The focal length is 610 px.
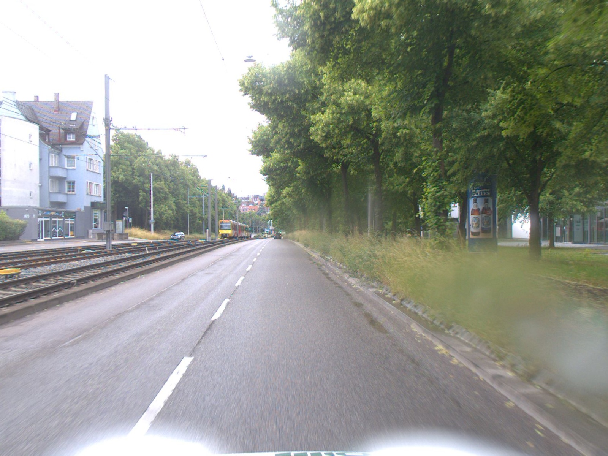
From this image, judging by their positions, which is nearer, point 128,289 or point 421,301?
point 421,301

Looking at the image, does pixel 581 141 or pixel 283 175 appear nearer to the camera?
pixel 581 141

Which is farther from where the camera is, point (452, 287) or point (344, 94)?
point (344, 94)

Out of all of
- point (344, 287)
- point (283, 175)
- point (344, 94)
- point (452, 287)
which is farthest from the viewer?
point (283, 175)

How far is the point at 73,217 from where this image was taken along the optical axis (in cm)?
7363

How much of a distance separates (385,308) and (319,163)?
76.8 ft

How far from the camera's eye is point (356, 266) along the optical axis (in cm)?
1885

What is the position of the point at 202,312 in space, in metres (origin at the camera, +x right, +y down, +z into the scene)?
(-1.76, 1.41, 10.64)

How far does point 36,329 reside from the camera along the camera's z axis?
28.7 ft

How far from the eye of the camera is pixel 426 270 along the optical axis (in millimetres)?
11006

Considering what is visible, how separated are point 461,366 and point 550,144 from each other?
1888 cm

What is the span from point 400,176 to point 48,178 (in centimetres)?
5362

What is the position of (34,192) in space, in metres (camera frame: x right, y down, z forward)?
(-31.08, -3.85, 69.96)

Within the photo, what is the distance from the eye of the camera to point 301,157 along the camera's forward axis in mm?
34229

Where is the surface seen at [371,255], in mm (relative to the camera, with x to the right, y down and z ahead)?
(1866, 724, 17134)

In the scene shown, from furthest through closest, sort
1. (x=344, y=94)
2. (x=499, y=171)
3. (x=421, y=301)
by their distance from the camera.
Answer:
1. (x=499, y=171)
2. (x=344, y=94)
3. (x=421, y=301)

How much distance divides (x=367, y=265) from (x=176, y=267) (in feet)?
27.4

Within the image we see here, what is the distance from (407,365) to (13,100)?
78.8m

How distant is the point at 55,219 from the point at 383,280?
60.8 metres

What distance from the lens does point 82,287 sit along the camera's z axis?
43.0 ft

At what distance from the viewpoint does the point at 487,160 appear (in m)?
28.4

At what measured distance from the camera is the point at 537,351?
5.92 meters

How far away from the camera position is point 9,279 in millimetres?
16387
